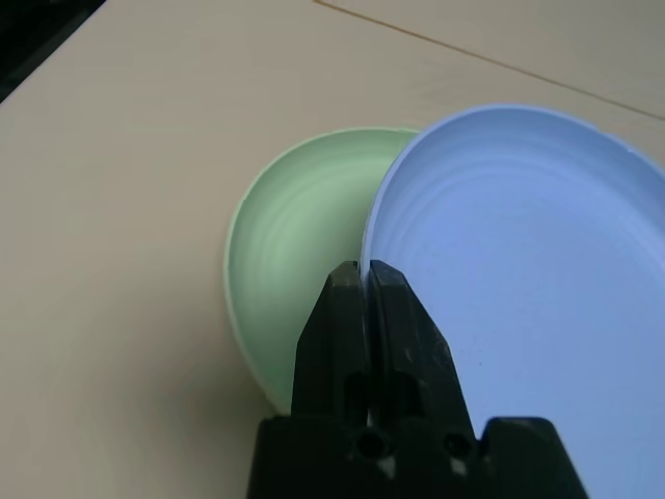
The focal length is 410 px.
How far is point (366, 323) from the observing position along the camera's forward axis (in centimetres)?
9.2

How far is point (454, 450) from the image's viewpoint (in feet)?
0.211

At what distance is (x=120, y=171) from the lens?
0.224 metres

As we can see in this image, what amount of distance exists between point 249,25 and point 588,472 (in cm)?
35.0

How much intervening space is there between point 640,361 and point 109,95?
1.023 ft

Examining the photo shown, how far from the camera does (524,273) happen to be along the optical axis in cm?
16.5

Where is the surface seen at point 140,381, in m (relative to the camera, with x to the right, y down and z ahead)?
(-0.082, 0.057, 0.171)

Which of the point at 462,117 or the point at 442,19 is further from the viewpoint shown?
the point at 442,19

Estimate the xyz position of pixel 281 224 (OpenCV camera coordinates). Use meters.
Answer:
(-0.029, -0.013, 0.217)

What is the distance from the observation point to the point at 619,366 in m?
0.159

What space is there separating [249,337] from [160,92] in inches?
7.12

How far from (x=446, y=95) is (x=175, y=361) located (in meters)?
0.281

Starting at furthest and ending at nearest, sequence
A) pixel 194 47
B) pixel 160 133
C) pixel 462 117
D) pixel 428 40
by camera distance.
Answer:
pixel 428 40, pixel 194 47, pixel 160 133, pixel 462 117

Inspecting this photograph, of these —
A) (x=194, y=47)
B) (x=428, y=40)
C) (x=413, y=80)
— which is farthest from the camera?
(x=428, y=40)

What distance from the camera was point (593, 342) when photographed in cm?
16.1

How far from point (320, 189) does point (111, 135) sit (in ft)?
0.415

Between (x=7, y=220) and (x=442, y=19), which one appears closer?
(x=7, y=220)

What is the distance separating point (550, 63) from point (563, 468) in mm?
433

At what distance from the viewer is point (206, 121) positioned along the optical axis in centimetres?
25.8

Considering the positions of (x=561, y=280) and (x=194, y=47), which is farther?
(x=194, y=47)

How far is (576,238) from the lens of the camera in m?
0.176

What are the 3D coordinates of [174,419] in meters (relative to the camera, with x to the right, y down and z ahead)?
(-0.066, 0.071, 0.166)

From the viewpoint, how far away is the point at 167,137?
0.801 feet
